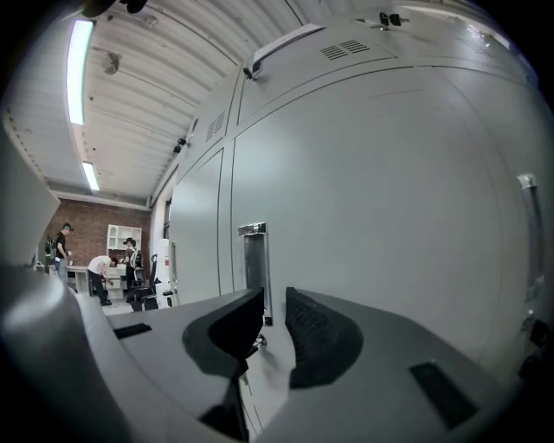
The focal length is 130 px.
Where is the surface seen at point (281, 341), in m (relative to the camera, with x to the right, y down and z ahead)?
(0.005, 0.113, 0.099)

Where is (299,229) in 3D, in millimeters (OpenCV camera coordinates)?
(19, 5, 105)

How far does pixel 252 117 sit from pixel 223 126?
0.089m

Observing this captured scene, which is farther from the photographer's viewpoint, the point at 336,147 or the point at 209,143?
the point at 209,143

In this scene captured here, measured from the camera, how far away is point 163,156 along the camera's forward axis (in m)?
1.752

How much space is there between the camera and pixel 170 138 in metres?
1.474

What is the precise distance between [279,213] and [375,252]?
82 millimetres

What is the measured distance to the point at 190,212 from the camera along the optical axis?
0.238m

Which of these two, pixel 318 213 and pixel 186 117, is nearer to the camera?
pixel 318 213

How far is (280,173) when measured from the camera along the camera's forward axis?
0.122 meters

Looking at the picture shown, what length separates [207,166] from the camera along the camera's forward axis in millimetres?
219

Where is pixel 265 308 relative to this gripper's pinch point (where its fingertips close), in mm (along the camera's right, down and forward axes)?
(-4, 30, 7)

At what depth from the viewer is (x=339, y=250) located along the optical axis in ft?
0.282

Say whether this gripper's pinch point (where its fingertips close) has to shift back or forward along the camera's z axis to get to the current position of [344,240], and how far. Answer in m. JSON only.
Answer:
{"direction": "back", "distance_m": 0.021}

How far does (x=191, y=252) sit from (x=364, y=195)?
26.8 centimetres

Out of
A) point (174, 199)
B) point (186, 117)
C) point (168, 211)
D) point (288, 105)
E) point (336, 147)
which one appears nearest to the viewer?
point (336, 147)

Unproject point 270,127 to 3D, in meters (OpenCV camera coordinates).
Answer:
(-0.008, -0.117, 0.139)

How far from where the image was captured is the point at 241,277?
13.5cm

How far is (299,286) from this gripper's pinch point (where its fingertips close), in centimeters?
2.6

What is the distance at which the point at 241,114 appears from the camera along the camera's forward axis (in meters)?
0.184

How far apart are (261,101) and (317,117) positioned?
119mm

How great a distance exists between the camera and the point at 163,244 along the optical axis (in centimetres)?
108.9

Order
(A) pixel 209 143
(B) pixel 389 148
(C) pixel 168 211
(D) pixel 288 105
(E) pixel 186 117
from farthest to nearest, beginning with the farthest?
(C) pixel 168 211 → (E) pixel 186 117 → (A) pixel 209 143 → (D) pixel 288 105 → (B) pixel 389 148

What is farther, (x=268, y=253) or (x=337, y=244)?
(x=268, y=253)

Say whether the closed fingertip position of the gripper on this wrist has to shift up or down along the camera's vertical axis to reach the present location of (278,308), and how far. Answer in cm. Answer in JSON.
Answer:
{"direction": "down", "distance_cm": 2.5}

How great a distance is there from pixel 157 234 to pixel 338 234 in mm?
3880

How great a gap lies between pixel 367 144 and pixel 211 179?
21.7 cm
